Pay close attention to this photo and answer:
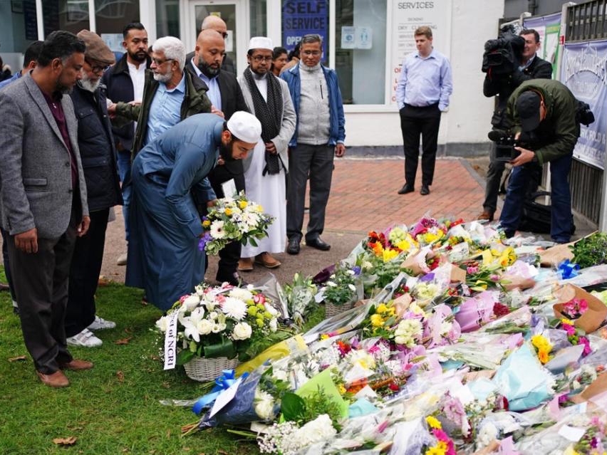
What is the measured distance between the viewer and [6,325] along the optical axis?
5633 mm

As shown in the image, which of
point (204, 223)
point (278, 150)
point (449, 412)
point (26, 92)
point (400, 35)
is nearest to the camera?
point (449, 412)

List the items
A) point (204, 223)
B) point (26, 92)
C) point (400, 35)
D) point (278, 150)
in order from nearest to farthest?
point (26, 92) → point (204, 223) → point (278, 150) → point (400, 35)

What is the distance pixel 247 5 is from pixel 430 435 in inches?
452

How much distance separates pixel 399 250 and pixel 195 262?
5.25ft

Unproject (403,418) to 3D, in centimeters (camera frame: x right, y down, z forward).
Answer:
(46, 87, 352)

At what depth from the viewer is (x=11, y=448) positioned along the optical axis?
12.7 ft

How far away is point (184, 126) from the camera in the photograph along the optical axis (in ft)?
16.9

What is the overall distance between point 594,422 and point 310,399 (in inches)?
50.3

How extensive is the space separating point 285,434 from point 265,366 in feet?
2.17

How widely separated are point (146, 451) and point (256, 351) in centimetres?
97

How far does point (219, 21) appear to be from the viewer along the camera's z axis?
6.99m

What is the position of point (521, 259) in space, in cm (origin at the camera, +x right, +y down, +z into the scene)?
(170, 25, 599)

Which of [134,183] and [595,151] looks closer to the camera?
[134,183]

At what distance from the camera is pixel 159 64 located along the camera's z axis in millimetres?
5673

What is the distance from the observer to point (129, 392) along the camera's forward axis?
14.8 feet

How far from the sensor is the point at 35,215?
423 centimetres

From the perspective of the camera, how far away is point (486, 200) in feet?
29.0

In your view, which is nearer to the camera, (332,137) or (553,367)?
(553,367)

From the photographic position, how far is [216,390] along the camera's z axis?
428 cm

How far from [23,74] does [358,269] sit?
105 inches

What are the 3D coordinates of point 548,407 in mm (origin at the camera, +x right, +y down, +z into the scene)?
(1150, 845, 3608)

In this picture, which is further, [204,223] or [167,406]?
[204,223]
